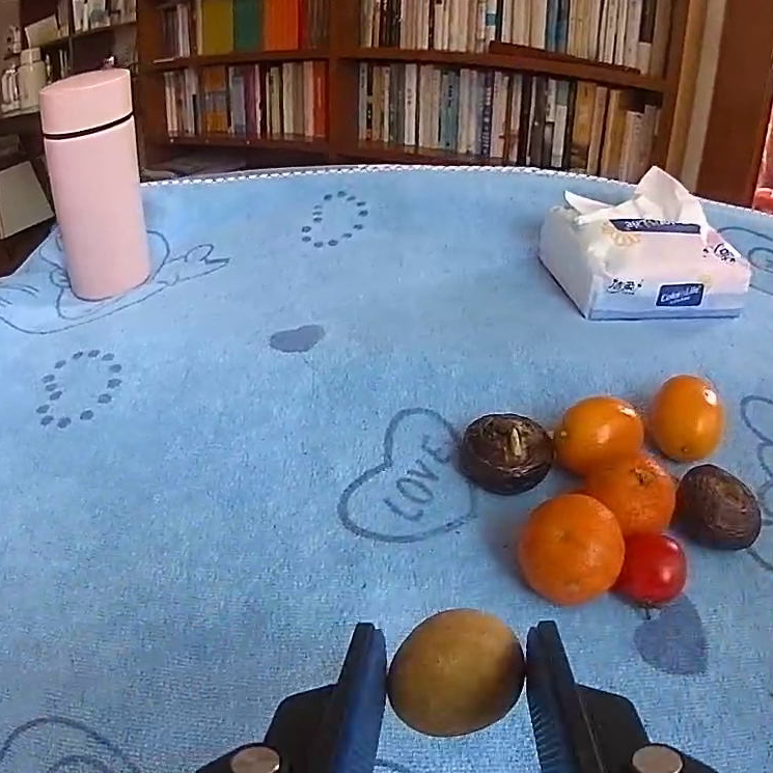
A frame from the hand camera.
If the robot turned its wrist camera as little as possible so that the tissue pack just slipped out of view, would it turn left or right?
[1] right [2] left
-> 2
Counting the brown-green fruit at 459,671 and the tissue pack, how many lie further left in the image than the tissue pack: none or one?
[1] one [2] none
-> 1
